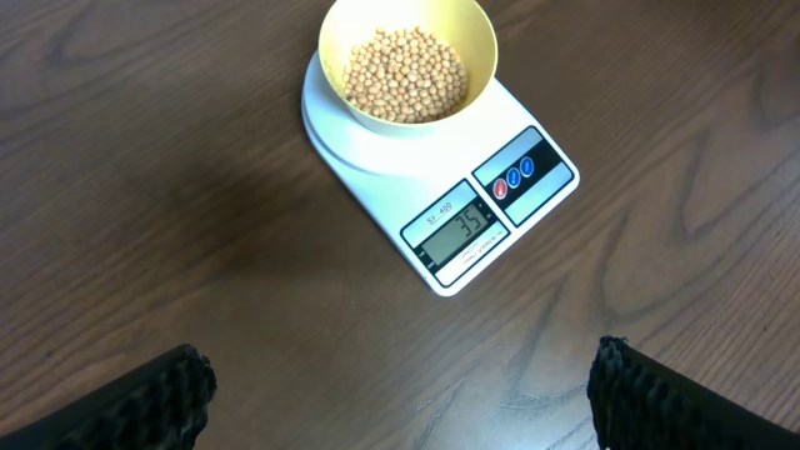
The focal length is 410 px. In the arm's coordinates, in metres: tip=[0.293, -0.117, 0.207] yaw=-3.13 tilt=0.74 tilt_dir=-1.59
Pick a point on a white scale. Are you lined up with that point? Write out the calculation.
White scale: at (456, 188)
Going straight down, the gripper lands at: (393, 352)
Error right in the picture: about 0.046 m
Error up in the picture: about 0.119 m
Picture right, in the arm's axes = (cos(yaw), sin(yaw)) = (cos(-3.13), sin(-3.13)) = (-1.000, -0.012)
Picture up, in the arm's axes = (-sin(yaw), cos(yaw)) = (0.012, -1.000)
Move = error right * picture right + error up * picture up = 0.046 * (-1.000, -0.012) + 0.119 * (0.012, -1.000) = (-0.045, -0.120) m
Target = tip + move = (0.293, -0.117) + (-0.045, -0.120) = (0.248, -0.237) m
Length of the move = sqrt((-0.045)^2 + (-0.120)^2) = 0.128 m
Lined up (within 0.02 m)? 0.128 >= 0.02, so no
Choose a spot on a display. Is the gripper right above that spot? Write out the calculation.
Display: at (468, 223)
Going straight down, the gripper lands at: (393, 352)
Error right in the picture: about 0.054 m
Error up in the picture: about 0.093 m
Picture right, in the arm's axes = (cos(yaw), sin(yaw)) = (cos(-3.13), sin(-3.13)) = (-1.000, -0.012)
Picture up, in the arm's axes = (-sin(yaw), cos(yaw)) = (0.012, -1.000)
Move = error right * picture right + error up * picture up = 0.054 * (-1.000, -0.012) + 0.093 * (0.012, -1.000) = (-0.053, -0.094) m
Target = tip + move = (0.293, -0.117) + (-0.053, -0.094) = (0.240, -0.211) m
Length of the move = sqrt((-0.053)^2 + (-0.094)^2) = 0.108 m
Lined up (within 0.02 m)? 0.108 >= 0.02, so no
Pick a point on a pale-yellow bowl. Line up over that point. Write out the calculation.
Pale-yellow bowl: at (454, 19)
Going straight down, the gripper lands at: (393, 352)
Error right in the picture: about 0.041 m
Error up in the picture: about 0.235 m
Picture right, in the arm's axes = (cos(yaw), sin(yaw)) = (cos(-3.13), sin(-3.13)) = (-1.000, -0.012)
Picture up, in the arm's axes = (-sin(yaw), cos(yaw)) = (0.012, -1.000)
Move = error right * picture right + error up * picture up = 0.041 * (-1.000, -0.012) + 0.235 * (0.012, -1.000) = (-0.038, -0.235) m
Target = tip + move = (0.293, -0.117) + (-0.038, -0.235) = (0.255, -0.352) m
Length of the move = sqrt((-0.038)^2 + (-0.235)^2) = 0.238 m
Lined up before moving (within 0.02 m)? 0.238 >= 0.02, so no
